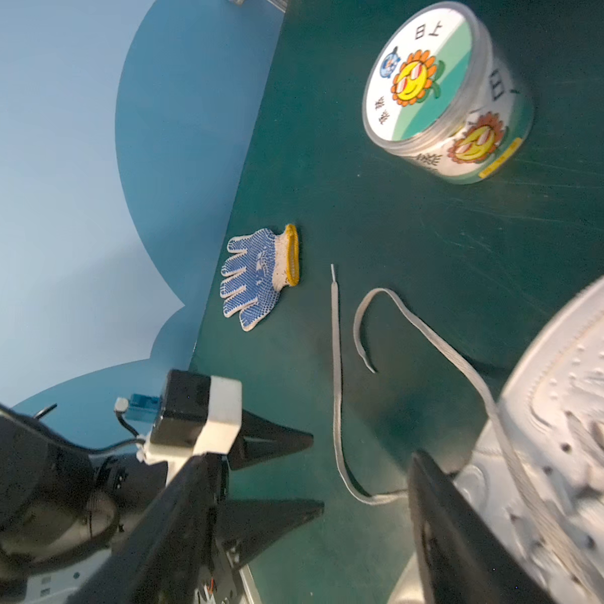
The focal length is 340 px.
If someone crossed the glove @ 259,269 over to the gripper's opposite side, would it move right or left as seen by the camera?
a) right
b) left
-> a
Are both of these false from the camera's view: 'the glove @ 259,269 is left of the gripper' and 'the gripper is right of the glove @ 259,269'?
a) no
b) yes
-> a
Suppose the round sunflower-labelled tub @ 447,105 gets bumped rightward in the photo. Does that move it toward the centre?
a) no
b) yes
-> a
